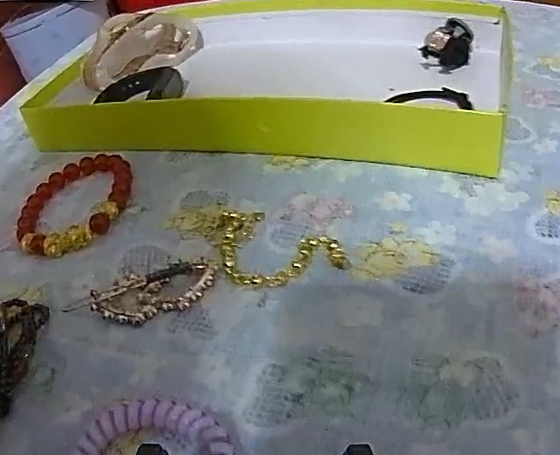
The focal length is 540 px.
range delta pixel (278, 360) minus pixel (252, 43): -21.5 cm
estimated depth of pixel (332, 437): 14.9 cm
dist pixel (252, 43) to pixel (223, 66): 4.0 cm
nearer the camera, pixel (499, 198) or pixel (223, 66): Pixel (499, 198)
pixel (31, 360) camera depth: 19.1 cm
